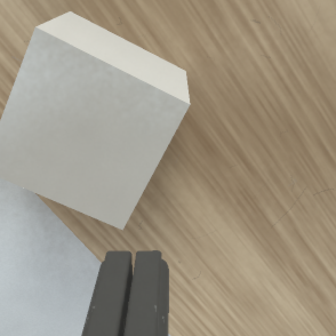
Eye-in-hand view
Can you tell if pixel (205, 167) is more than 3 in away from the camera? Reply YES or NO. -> YES.
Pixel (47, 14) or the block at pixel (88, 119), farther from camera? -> Pixel (47, 14).
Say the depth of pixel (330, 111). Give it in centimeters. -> 17.5 cm.
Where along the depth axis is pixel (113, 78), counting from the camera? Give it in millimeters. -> 126 mm.
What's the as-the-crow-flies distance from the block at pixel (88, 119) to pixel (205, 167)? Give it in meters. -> 0.067 m.
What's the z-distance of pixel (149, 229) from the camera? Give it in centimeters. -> 19.6 cm.
